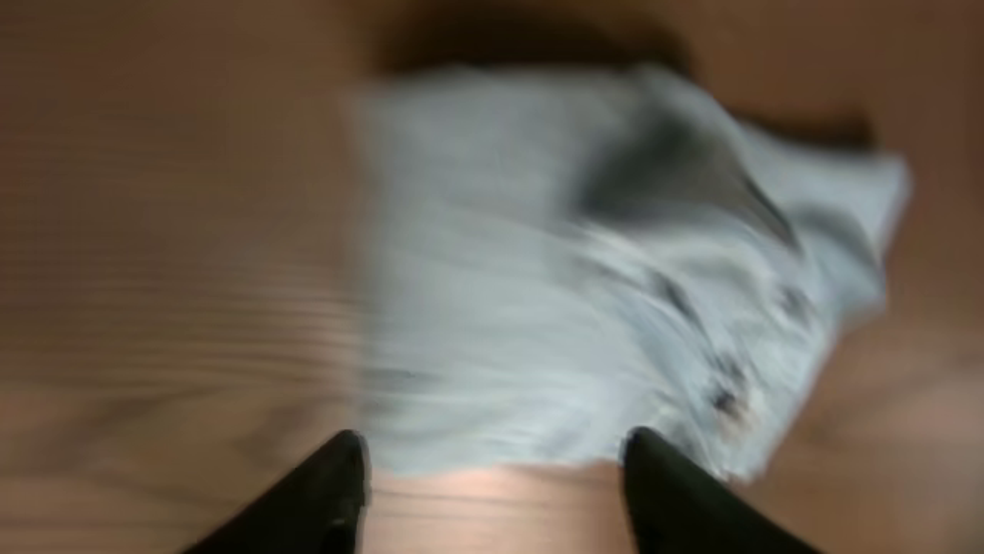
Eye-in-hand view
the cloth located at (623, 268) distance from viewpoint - 23.6 cm
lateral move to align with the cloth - 6.0 cm right
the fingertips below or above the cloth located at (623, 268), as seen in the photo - below
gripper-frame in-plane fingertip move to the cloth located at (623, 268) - 6.0 cm right / 2.8 cm down
